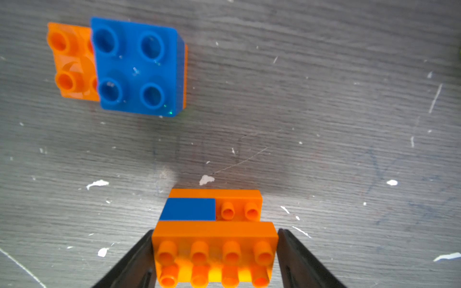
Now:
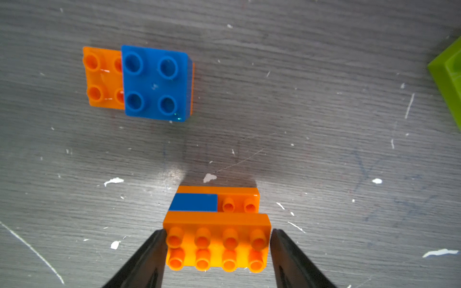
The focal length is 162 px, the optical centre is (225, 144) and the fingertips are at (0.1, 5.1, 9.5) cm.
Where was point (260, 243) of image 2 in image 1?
[266, 258]
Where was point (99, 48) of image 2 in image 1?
[68, 25]
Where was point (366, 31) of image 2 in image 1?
[394, 8]
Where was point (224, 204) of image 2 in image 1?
[223, 210]
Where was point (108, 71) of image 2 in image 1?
[81, 54]
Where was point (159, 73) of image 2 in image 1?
[139, 54]
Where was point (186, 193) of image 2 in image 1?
[180, 197]
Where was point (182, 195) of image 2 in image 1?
[175, 199]
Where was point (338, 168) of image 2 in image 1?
[350, 169]
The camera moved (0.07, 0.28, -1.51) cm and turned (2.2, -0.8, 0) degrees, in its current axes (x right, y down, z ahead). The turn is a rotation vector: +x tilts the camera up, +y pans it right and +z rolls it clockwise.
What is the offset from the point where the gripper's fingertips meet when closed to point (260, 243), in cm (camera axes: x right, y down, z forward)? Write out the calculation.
Same point in image 1: (266, 258)
Lens distortion: small
Without the rotation = (266, 258) rotated by (-2.2, 0.8, 0) degrees = (270, 268)
Parallax in y = 268 - 243 = 25 px
Pixels from centre = 268 - 144 = 124 px
Depth = (focal length * move down - pixels from centre * move ahead) / parallax = (162 * 0.28 - 124 * (-1.51)) / 25 = (45.36 - (-187.24)) / 25 = 232.6 / 25 = 9.3 cm
Right of the camera ≈ 2.0 cm
Down from the camera ≈ 5.3 cm
From the fingertips = (right, down, depth) - fingertips = (2.0, 5.3, 9.3) - (0.1, 5.1, 9.5) = (1.9, 0.2, -0.2) cm
Would the fingertips close on that exact spot? yes
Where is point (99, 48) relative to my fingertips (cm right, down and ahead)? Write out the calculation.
Same point in image 1: (68, 25)
Lens distortion: small
Without the rotation = (68, 25) rotated by (-2.2, 0.8, 0) degrees = (76, 36)
Parallax in x = 76 - 99 = -23 px
Pixels from centre = 76 - 225 = -149 px
Depth = (focal length * move right - pixels from centre * move ahead) / parallax = (162 * 0.07 - (-149) * (-1.51)) / (-23) = (11.34 - 224.99) / (-23) = -213.65 / (-23) = 9.3 cm
Right of the camera ≈ -7.3 cm
Down from the camera ≈ -5.2 cm
From the fingertips = (right, down, depth) - fingertips = (-7.3, -5.2, 9.3) - (0.1, 5.1, 9.5) = (-7.4, -10.3, -0.2) cm
Would the fingertips close on that exact spot? no
